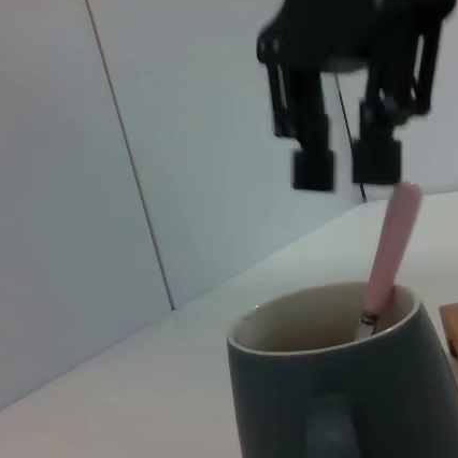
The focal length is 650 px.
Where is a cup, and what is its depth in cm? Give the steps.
Location: (348, 395)
Opposite edges: (230, 370), (449, 370)
Size in the image = 449 - 230 = 219 px
Physical size ≈ 8.2 cm
Distance = focal length * physical size / size in the image = 650 * 8.2 / 219 = 24.3 cm
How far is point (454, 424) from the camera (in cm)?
23.9
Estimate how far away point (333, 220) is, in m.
0.877
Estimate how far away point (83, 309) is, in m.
0.584
